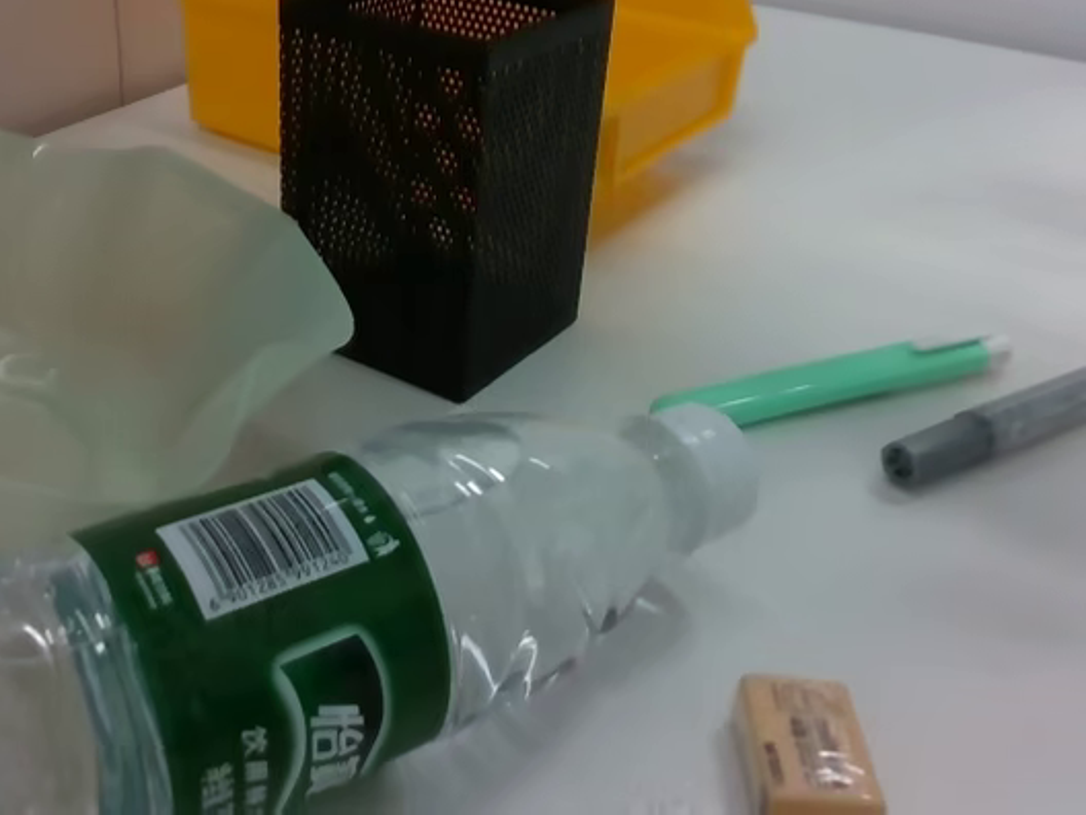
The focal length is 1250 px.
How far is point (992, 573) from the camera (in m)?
0.312
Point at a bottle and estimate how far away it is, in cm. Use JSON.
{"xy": [328, 632], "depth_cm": 20.8}
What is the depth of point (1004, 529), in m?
0.328
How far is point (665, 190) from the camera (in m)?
0.530
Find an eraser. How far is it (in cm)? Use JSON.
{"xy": [809, 741], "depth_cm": 24.2}
